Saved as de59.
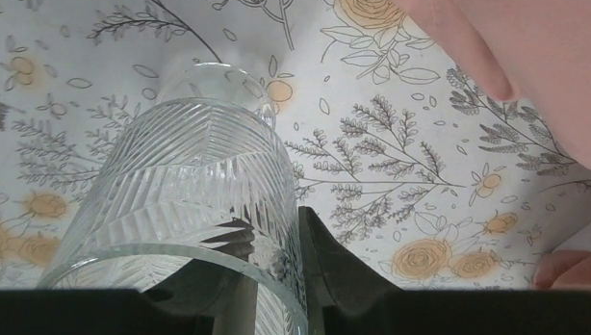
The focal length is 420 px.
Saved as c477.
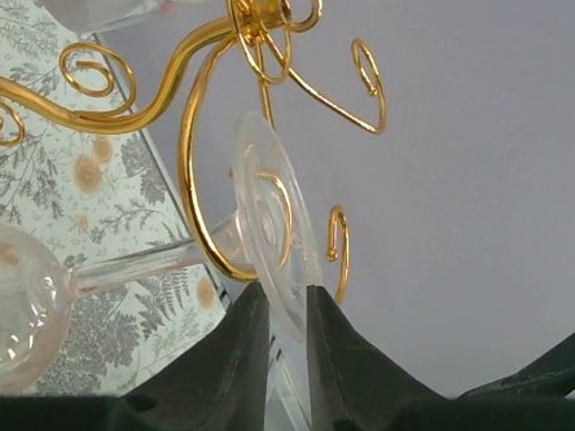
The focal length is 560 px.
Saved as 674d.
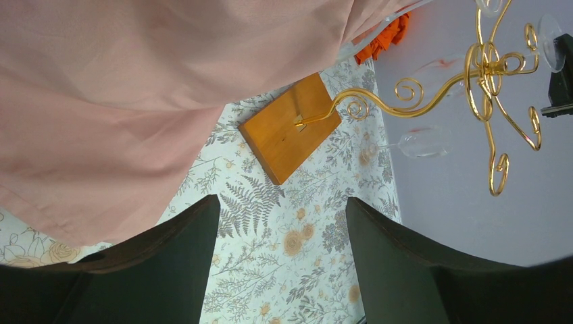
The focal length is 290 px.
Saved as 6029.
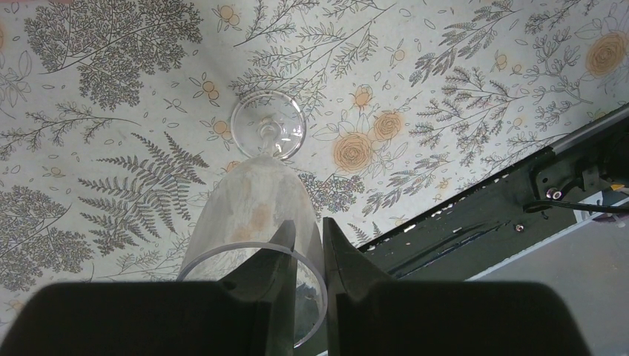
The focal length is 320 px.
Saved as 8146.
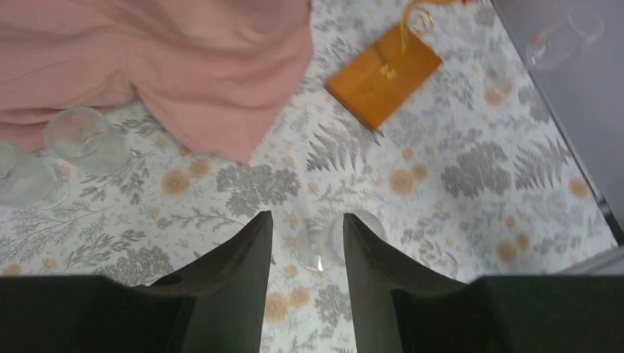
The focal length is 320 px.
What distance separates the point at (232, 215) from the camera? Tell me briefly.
Estimated at 48.1cm.
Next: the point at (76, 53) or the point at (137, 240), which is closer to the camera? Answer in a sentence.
That would be the point at (76, 53).
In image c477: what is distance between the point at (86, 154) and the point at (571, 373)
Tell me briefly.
Around 48.5cm.
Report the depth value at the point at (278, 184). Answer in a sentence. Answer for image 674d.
That's 49.6cm.
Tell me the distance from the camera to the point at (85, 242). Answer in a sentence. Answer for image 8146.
The point at (85, 242) sits about 43.8cm away.
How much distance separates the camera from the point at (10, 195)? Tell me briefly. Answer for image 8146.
Roughly 36.5cm.
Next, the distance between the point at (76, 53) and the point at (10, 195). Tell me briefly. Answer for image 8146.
Straight line: 18.7cm.
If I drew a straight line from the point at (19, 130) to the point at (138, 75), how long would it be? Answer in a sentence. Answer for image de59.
That's roughly 7.0cm.
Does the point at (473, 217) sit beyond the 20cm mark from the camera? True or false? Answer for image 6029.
true
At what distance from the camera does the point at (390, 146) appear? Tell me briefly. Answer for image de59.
Roughly 22.5cm from the viewpoint.
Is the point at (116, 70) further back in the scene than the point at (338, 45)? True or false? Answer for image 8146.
false
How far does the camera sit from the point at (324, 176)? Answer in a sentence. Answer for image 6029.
Its depth is about 32.4cm.
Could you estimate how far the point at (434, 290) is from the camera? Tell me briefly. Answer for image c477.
76.1cm from the camera.
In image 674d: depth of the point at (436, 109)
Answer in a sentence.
I'd estimate 71.8cm.
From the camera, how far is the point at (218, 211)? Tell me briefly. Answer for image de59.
Approximately 10.0cm.
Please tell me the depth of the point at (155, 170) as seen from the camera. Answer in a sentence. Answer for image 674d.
The point at (155, 170) sits about 34.3cm away.
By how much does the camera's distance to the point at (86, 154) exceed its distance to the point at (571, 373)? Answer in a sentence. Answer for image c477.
The point at (86, 154) is farther by 29.4cm.
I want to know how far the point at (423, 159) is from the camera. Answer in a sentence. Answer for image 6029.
Its depth is about 32.8cm.
